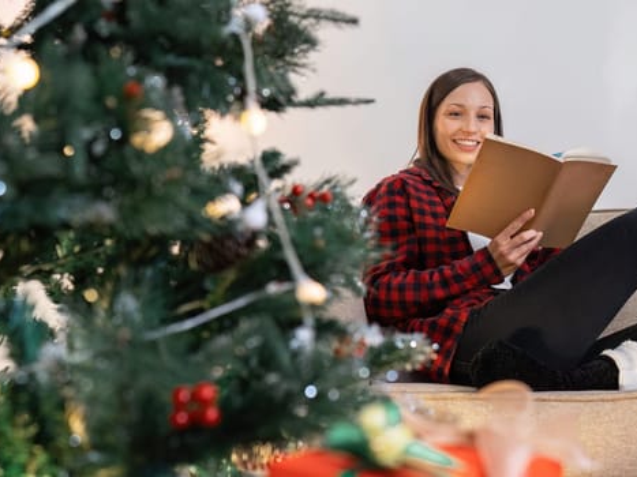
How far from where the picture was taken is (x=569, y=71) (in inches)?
90.1

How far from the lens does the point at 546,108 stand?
2295 mm

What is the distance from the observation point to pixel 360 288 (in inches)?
32.2

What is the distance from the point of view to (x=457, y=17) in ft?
7.73

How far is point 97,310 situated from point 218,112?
0.66 ft

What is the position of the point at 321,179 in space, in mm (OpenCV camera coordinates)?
(3, -59, 845)

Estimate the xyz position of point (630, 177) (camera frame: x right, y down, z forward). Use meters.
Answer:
(0.84, -0.16, 2.23)

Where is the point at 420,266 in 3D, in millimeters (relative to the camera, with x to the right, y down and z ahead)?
(202, 55, 1663)

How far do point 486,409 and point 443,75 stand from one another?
0.90 meters

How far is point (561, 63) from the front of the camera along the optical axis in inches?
90.4

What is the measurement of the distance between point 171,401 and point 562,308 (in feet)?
2.97

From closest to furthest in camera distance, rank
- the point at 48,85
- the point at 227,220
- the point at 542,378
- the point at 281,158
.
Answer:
the point at 48,85 < the point at 227,220 < the point at 281,158 < the point at 542,378

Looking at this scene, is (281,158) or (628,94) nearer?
(281,158)

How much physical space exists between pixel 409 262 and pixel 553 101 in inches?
35.9

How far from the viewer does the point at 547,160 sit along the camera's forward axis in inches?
53.4

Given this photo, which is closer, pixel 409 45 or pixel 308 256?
pixel 308 256

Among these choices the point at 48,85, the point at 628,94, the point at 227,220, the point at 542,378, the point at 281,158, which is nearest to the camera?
the point at 48,85

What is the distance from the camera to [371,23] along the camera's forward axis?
2361 millimetres

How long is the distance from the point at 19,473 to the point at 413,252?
40.6 inches

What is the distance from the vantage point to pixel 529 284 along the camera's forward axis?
4.53 ft

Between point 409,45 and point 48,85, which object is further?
point 409,45

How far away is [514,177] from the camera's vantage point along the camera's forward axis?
4.55 ft

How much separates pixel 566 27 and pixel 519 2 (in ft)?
0.50
